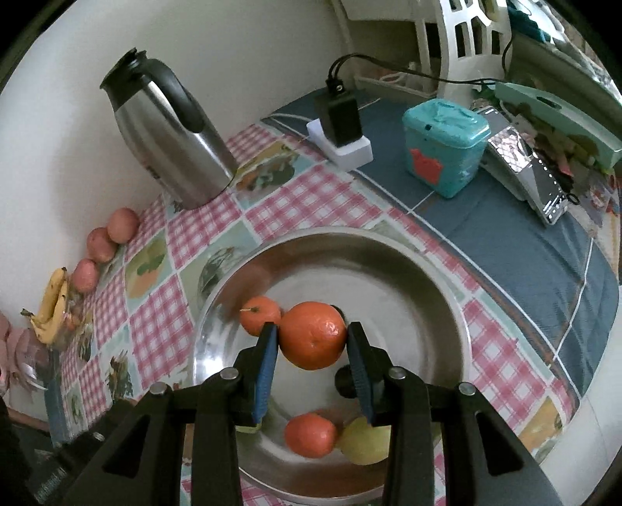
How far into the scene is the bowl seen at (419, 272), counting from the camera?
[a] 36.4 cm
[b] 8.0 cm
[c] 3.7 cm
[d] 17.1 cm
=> d
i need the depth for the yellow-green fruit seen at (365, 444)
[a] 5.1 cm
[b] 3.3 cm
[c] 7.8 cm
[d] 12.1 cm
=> d
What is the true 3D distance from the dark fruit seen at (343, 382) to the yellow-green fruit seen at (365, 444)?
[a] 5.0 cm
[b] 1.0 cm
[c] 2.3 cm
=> a
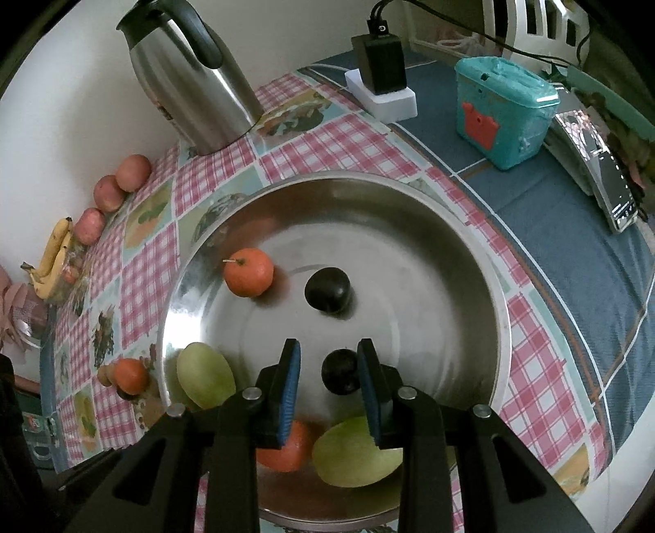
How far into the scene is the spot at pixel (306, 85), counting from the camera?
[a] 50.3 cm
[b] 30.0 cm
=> b
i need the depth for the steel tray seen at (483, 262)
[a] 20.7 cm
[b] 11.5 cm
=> b
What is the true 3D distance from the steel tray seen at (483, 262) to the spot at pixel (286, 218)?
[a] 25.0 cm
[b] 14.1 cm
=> b
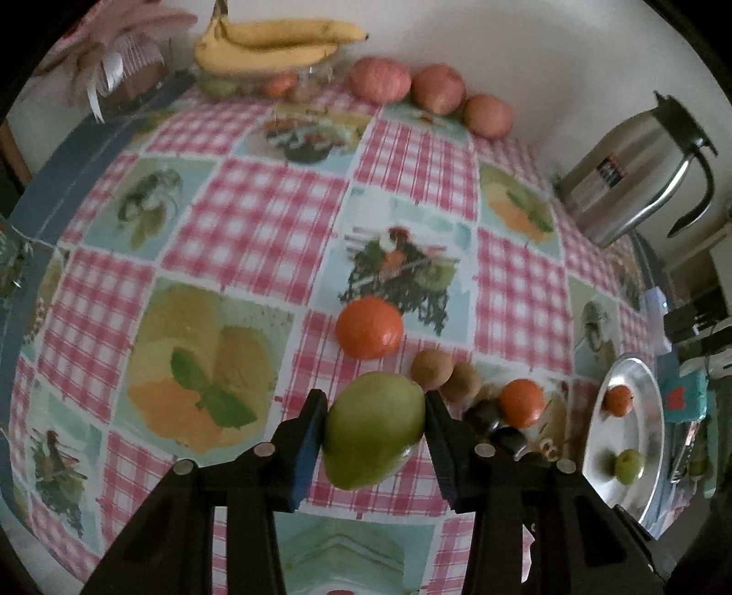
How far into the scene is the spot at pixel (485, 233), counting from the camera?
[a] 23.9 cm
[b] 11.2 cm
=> a
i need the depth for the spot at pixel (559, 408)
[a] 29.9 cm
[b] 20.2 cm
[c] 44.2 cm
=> b
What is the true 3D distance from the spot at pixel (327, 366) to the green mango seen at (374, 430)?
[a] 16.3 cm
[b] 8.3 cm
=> b
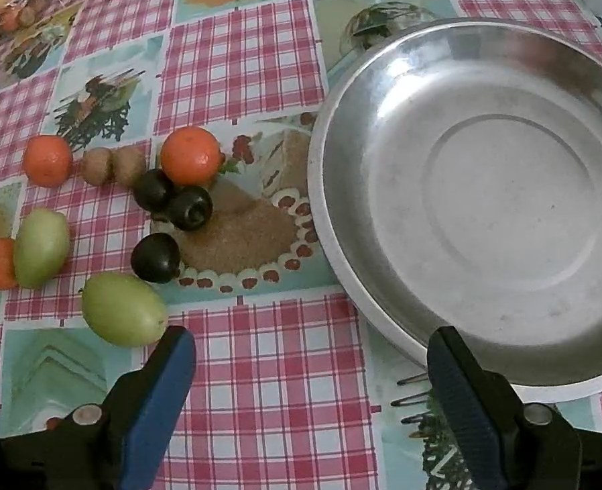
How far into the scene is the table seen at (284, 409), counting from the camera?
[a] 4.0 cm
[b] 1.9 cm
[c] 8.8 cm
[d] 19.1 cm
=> d
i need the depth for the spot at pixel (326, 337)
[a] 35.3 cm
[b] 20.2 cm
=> b
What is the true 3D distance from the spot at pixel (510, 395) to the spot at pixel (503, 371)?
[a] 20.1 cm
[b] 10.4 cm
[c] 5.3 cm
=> b
